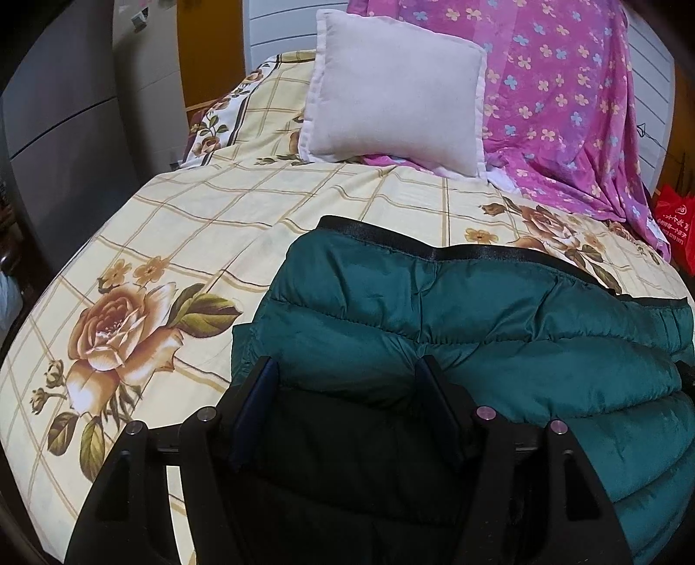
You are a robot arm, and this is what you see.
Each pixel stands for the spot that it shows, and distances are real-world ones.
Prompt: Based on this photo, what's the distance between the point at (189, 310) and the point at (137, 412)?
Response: 10.8 centimetres.

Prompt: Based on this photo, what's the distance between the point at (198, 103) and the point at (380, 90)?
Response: 86.6 centimetres.

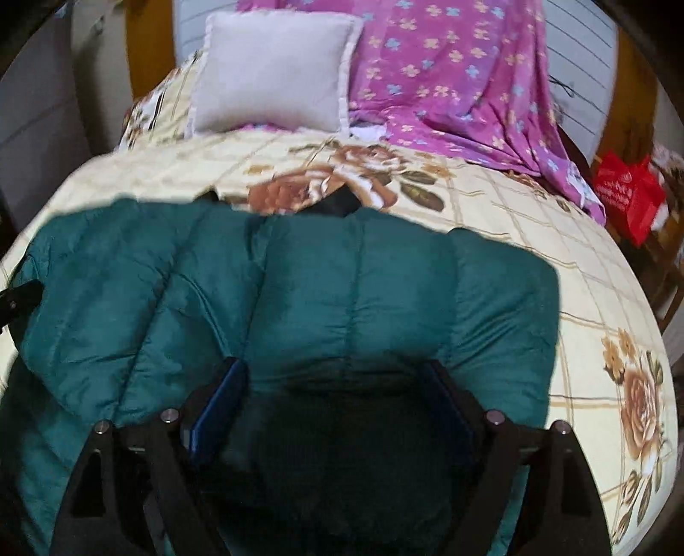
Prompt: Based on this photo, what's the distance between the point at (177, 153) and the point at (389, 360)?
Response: 54.5 centimetres.

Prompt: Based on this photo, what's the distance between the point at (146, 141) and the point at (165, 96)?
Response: 18.6 centimetres.

